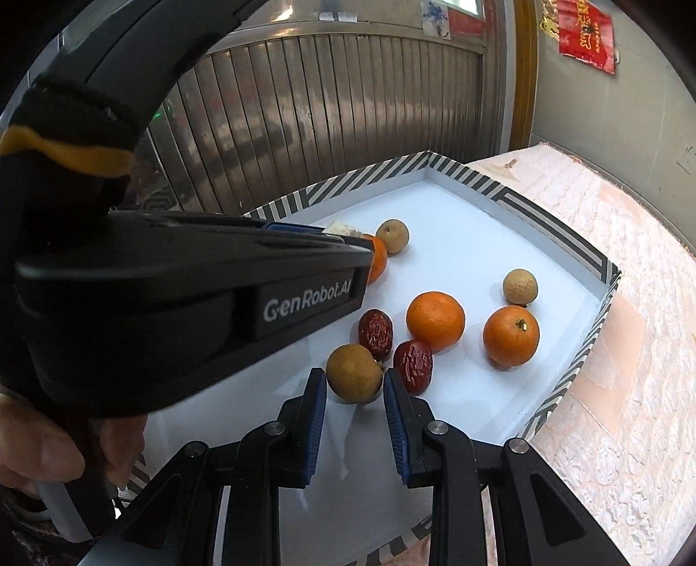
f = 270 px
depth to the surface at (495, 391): 12.2 cm.
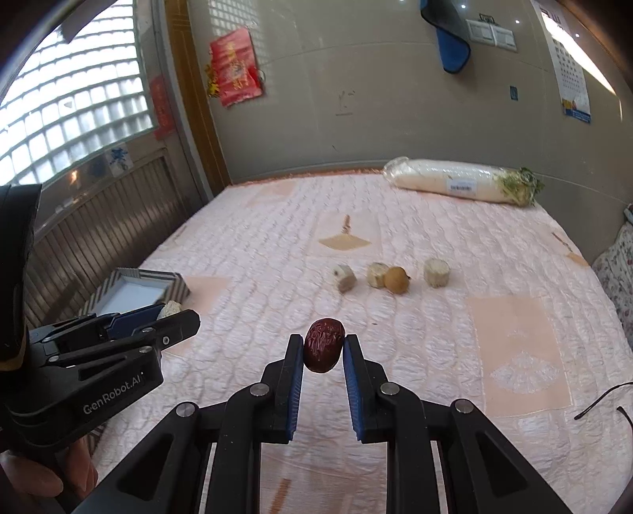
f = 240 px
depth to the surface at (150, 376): 8.4 cm.
